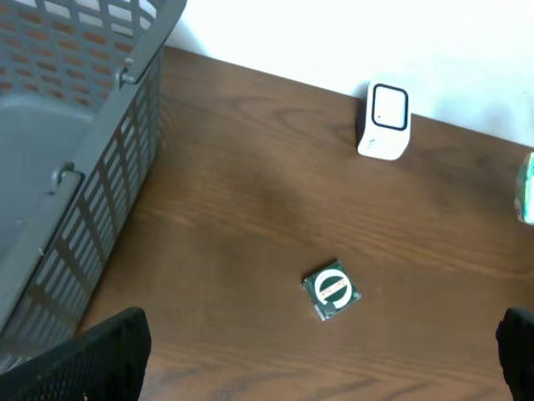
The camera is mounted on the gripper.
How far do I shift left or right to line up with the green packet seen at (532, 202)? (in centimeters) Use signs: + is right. +22.7
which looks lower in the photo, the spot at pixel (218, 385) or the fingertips the spot at pixel (218, 385)
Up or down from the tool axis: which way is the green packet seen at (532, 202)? down
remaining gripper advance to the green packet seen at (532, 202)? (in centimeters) 27.4
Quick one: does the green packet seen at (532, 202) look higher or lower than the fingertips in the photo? higher
